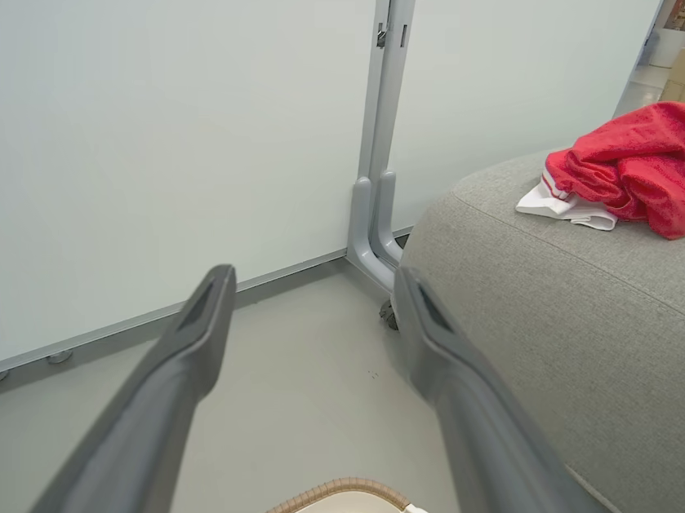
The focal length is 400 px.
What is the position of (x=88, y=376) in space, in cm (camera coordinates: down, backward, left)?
(21.1, -64.1, 44.8)

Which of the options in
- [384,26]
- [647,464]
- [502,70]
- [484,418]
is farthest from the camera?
[502,70]

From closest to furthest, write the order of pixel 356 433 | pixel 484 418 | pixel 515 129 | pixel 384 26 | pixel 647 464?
pixel 484 418 → pixel 647 464 → pixel 356 433 → pixel 384 26 → pixel 515 129

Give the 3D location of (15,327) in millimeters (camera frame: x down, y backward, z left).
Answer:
(110, -561, 517)

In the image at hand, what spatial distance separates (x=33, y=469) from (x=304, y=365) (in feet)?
1.468

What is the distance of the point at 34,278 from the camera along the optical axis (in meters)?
0.549

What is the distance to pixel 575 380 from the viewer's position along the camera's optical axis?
43.3cm

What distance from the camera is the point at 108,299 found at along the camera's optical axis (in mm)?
634

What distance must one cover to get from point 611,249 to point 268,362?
542mm

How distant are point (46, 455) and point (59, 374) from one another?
6.35 inches

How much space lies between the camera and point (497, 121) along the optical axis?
3.241 feet

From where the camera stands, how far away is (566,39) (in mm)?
975

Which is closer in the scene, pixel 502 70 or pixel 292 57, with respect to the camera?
pixel 292 57

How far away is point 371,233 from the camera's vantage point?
3.007 ft

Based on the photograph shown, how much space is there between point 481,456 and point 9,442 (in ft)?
2.434

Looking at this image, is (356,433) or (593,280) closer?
(593,280)

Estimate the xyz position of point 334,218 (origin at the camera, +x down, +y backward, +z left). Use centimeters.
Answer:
(-8.0, -84.2, 1.7)

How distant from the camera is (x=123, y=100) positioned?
1.704ft

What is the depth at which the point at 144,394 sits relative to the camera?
6.7cm

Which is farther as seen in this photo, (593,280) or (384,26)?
(384,26)

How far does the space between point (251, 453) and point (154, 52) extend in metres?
0.582

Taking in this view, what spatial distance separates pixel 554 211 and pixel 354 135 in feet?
1.355

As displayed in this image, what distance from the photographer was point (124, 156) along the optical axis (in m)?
0.551
